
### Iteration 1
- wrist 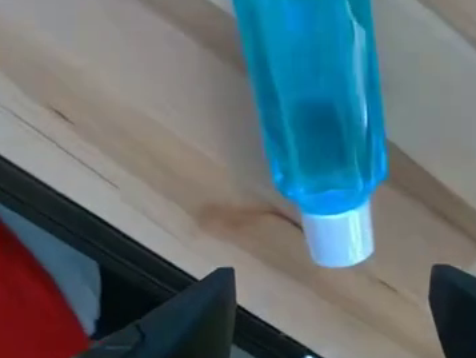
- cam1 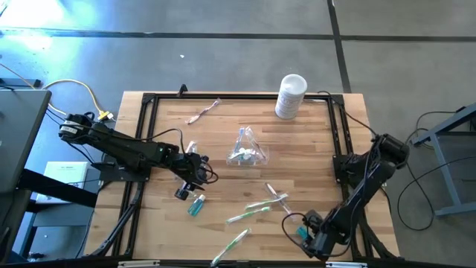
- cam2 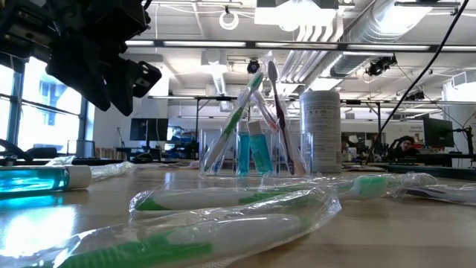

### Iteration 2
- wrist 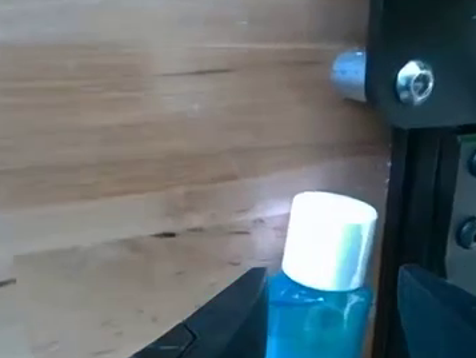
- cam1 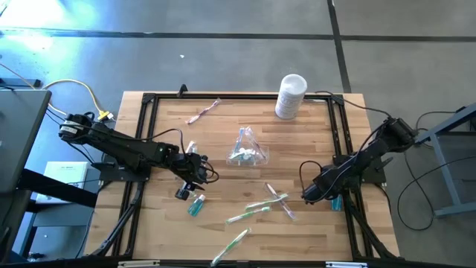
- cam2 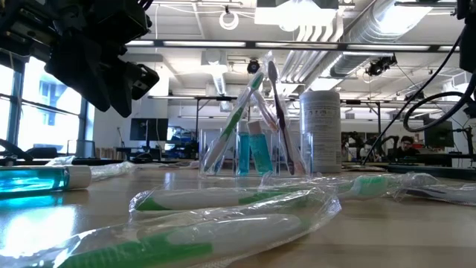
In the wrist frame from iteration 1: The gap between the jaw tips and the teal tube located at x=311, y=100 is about 4.7 cm.
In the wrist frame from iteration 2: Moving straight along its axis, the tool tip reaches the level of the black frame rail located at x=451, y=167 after 1.0 cm.
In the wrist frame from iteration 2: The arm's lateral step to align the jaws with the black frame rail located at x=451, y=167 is 2.8 cm to the right.
